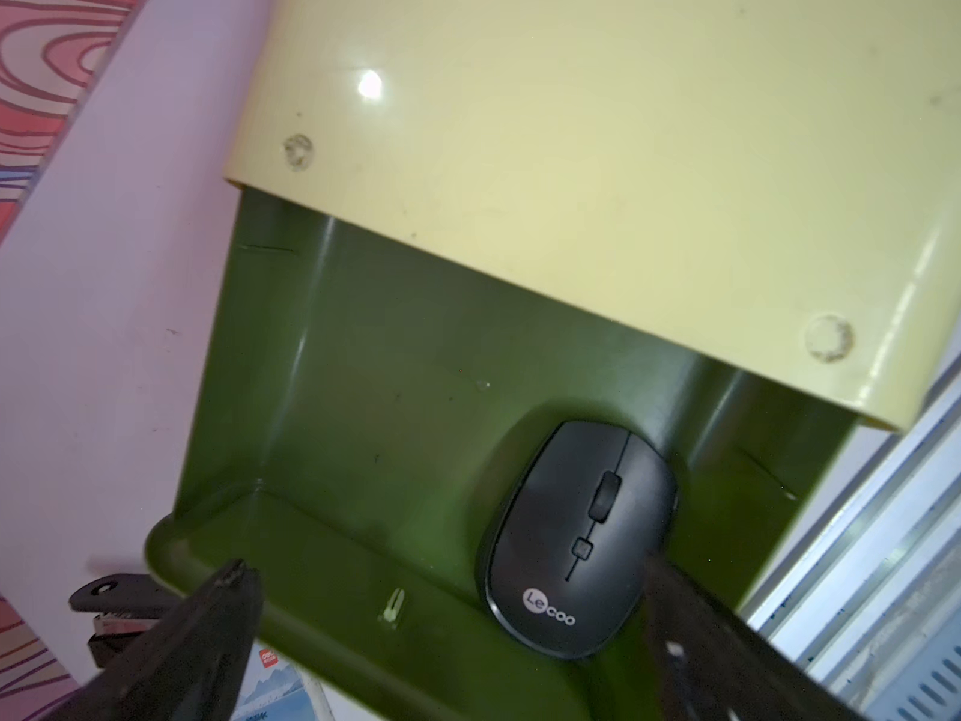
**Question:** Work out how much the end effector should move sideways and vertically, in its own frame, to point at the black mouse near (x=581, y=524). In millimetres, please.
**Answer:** right by 51 and down by 32

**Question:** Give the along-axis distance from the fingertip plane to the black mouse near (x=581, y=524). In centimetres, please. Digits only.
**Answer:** 4.4

